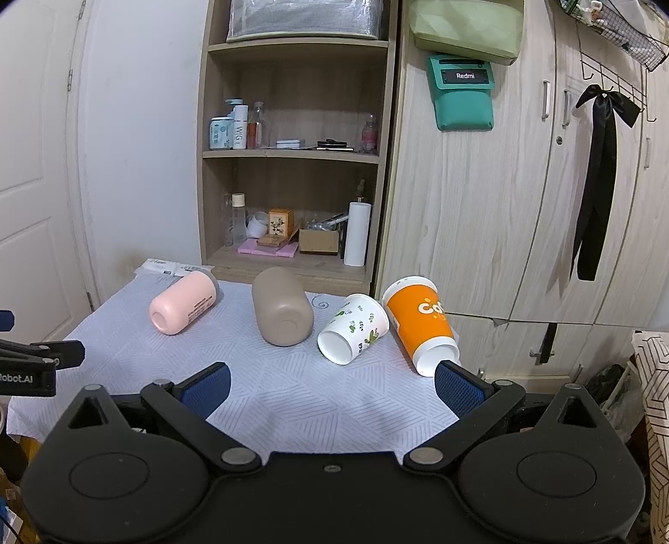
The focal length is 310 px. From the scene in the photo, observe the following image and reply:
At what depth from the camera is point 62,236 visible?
1.021 meters

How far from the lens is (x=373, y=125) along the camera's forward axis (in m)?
0.896

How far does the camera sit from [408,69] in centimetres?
57.0

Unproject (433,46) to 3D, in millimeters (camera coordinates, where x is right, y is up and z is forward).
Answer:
(197, 455, 497)

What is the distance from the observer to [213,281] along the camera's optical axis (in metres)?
0.459

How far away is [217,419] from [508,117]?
0.775 metres

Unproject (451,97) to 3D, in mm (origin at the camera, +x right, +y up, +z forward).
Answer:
(240, 364, 556)

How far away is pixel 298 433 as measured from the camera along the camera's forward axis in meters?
0.282

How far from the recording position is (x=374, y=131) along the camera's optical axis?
0.898 metres

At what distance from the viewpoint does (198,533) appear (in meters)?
0.033

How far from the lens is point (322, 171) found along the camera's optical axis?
0.997 metres

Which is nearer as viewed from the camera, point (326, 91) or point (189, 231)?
point (326, 91)

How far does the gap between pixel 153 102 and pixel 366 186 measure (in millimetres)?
907

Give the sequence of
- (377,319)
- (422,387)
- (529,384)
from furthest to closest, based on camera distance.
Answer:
(529,384) > (377,319) > (422,387)

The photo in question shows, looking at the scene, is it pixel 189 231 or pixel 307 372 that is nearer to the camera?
pixel 307 372

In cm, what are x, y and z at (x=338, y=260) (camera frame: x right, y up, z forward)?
(1.0, 3.2, 90.9)

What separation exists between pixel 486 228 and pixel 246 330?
0.578 meters

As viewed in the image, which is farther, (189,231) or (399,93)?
(189,231)

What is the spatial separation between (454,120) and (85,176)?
1.496 m

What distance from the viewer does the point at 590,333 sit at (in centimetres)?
77.9

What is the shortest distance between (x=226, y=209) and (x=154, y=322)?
24.22 inches

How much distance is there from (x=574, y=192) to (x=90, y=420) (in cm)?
90.8

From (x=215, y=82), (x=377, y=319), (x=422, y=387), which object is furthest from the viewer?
(x=215, y=82)
